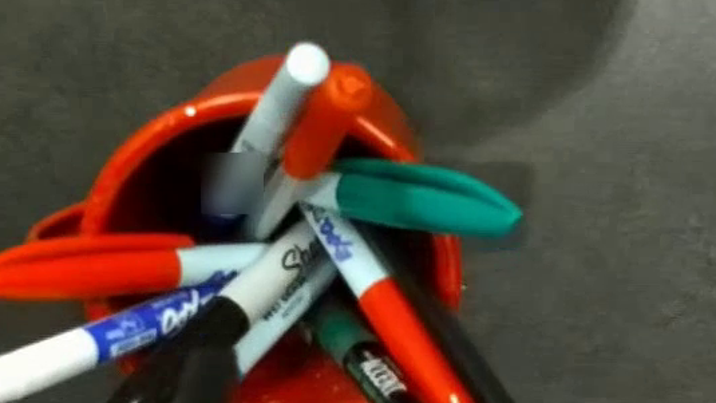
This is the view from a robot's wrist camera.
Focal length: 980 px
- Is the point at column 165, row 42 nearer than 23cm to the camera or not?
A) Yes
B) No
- B)
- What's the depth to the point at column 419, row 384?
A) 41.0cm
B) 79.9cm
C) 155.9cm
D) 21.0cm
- D)
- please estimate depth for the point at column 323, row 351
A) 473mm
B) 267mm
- B)
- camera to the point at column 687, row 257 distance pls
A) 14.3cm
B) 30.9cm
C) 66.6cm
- B)
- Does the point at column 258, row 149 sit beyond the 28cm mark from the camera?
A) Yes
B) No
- B)
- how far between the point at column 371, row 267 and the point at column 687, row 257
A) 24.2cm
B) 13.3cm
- B)
